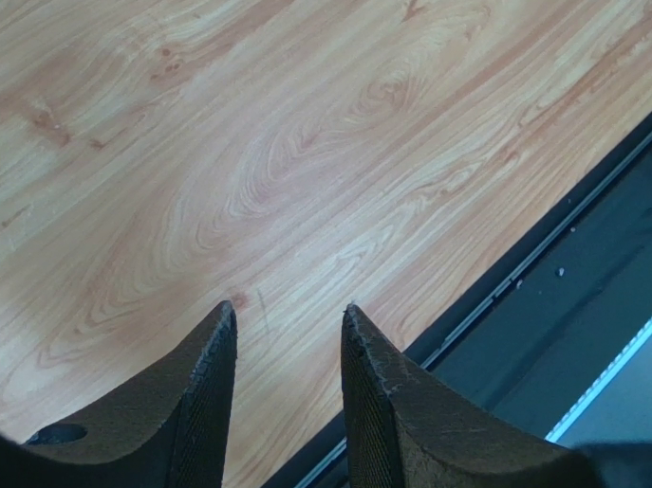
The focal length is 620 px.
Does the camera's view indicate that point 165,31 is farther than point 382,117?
No

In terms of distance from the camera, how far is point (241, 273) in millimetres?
434

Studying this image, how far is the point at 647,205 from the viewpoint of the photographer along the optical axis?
0.570 metres

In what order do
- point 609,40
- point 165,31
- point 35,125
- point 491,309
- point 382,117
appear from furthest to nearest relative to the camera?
point 609,40
point 491,309
point 382,117
point 165,31
point 35,125

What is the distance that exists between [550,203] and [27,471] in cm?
54.2

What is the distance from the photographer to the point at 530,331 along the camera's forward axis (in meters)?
0.524

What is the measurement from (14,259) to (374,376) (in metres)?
0.344

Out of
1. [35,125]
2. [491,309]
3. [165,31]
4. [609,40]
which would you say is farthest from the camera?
[609,40]

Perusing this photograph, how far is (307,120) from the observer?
0.450 meters

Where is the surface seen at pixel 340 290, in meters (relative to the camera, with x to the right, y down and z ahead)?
(0.010, 0.035, 0.462)

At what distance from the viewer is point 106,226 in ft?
1.308

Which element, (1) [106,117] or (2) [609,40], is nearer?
(1) [106,117]

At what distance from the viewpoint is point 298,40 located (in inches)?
17.60

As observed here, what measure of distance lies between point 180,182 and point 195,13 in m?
0.117

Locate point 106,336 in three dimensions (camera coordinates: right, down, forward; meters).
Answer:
(-0.145, 0.062, 0.399)

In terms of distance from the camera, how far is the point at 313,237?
454mm

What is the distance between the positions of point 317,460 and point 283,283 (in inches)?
5.35

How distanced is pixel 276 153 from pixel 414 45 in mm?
143

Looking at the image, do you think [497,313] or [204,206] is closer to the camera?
[204,206]

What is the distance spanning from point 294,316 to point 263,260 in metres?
0.047

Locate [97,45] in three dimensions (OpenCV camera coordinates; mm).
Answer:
(-150, -131, 395)

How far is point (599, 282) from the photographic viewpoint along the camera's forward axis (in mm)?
549

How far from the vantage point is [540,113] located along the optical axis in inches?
20.83
